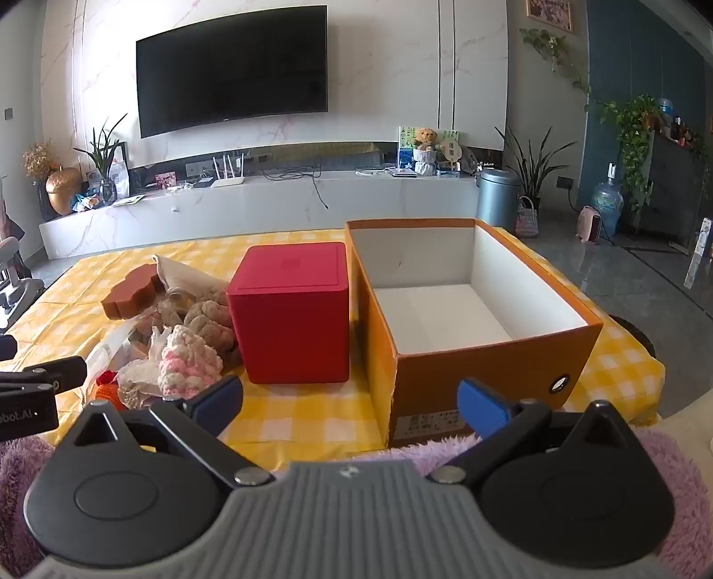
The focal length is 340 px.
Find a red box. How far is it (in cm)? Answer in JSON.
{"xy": [288, 294], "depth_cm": 30.3}
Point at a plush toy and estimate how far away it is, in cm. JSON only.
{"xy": [424, 141], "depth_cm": 185.1}
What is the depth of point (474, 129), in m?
1.893
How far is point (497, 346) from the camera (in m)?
0.237
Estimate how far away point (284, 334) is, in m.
0.326
